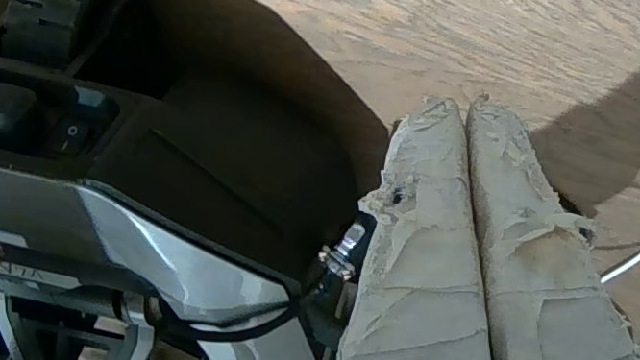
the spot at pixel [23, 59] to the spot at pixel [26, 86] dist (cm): 5.5
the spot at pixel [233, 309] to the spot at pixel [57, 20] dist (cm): 24.9
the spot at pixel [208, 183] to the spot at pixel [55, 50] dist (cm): 15.8
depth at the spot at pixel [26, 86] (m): 0.442
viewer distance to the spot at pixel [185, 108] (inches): 20.0
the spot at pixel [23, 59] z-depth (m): 0.486
